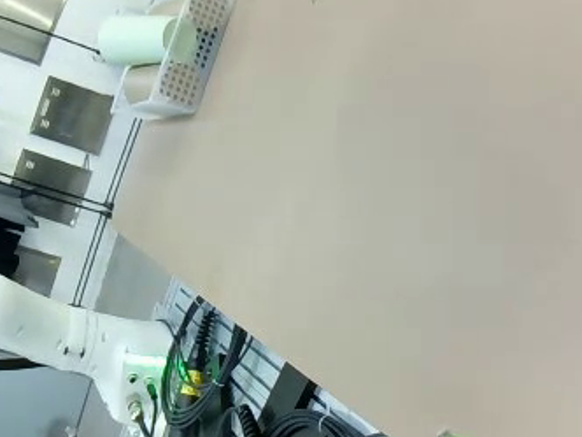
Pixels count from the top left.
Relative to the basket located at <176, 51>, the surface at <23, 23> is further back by 120.7 inches.
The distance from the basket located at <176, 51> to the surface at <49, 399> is 149.6 inches.
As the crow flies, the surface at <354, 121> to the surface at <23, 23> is 160.4 inches.
